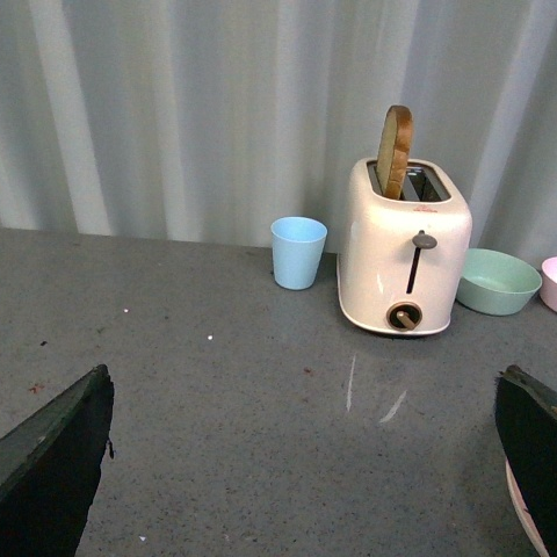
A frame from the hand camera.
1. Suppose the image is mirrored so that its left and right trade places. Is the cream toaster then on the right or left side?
Left.
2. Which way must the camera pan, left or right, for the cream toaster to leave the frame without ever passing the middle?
Left.
